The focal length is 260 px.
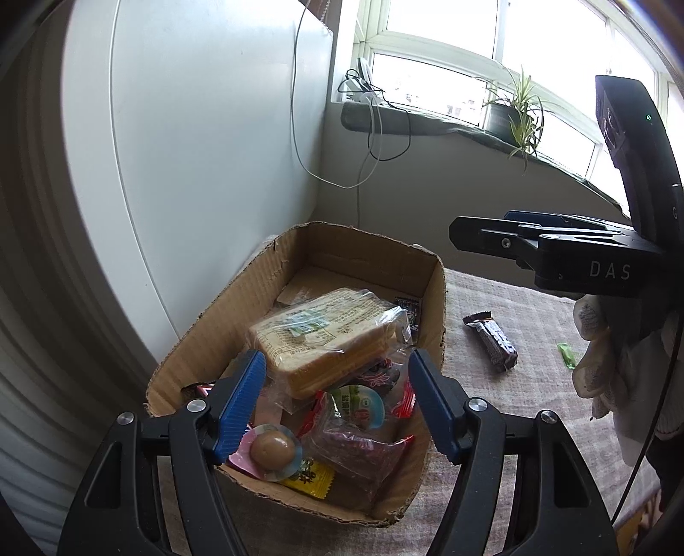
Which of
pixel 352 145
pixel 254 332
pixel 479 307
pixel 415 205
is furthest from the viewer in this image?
pixel 415 205

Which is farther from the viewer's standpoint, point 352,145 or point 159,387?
point 352,145

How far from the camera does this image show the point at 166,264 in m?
0.19

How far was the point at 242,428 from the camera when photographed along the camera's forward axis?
0.261 ft

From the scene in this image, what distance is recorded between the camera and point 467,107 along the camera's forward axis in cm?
104.6

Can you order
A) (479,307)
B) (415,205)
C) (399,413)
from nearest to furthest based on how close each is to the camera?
(399,413) < (479,307) < (415,205)

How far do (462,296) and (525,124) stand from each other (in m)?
0.49

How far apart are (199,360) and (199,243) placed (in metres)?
0.12

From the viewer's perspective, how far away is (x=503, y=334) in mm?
251

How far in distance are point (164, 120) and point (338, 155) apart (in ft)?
1.92

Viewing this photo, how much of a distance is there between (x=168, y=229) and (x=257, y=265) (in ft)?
0.30

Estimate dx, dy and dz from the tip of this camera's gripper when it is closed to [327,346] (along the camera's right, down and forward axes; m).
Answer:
(-0.006, 0.007, 0.043)

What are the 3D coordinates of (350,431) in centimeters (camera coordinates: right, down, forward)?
(0.8, 9.3, 14.9)

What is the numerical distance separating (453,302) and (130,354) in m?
0.36

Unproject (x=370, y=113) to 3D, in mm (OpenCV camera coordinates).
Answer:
(86, -437, 569)

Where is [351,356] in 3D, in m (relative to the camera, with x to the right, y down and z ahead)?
(0.010, 0.050, 0.179)

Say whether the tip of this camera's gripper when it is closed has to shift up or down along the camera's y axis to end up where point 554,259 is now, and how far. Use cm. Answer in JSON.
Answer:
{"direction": "up", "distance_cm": 4.4}

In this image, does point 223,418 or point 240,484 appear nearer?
point 223,418

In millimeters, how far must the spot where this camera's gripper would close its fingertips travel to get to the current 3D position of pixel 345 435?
61

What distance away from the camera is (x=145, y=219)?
0.15 metres

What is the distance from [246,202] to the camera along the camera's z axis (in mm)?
317

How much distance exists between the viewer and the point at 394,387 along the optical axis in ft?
0.62

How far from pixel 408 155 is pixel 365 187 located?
150 mm

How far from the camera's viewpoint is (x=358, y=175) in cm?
67.9

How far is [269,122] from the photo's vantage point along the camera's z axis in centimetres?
31.1

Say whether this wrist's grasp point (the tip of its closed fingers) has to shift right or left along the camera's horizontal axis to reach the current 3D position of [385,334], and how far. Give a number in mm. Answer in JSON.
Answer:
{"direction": "right", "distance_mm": 35}
